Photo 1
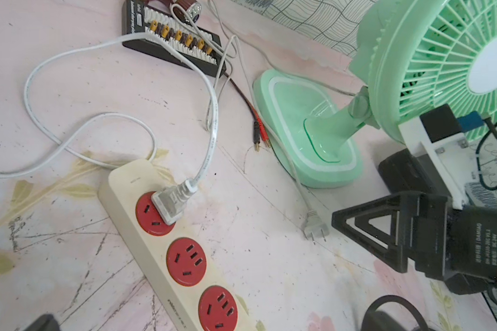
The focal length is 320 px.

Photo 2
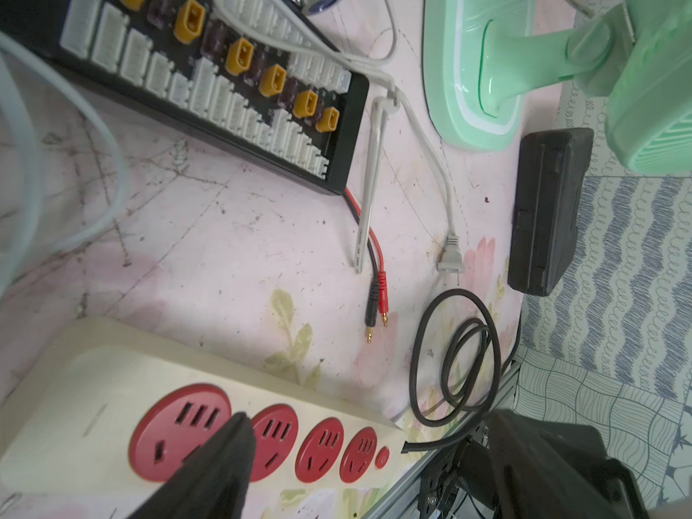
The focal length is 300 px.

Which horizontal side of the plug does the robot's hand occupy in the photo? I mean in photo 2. left
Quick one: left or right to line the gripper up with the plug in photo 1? left
